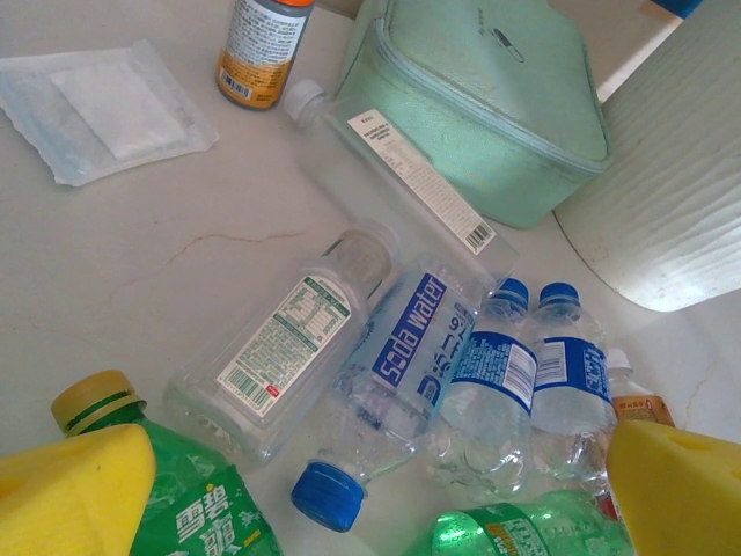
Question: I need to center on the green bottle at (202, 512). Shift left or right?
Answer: left

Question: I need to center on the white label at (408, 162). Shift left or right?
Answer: right

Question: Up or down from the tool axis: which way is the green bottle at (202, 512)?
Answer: down

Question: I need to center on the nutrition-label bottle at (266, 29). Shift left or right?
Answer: left

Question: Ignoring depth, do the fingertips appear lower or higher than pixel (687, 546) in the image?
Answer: higher

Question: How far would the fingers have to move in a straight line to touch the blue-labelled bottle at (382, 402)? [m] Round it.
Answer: 0.13 m

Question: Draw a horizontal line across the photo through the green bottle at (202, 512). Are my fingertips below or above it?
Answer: above

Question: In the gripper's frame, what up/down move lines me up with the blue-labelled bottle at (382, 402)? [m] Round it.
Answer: 0.08 m down

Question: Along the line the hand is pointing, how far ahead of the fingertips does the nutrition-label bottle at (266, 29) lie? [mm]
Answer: 265 mm

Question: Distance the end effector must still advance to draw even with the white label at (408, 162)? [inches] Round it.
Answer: 10 in

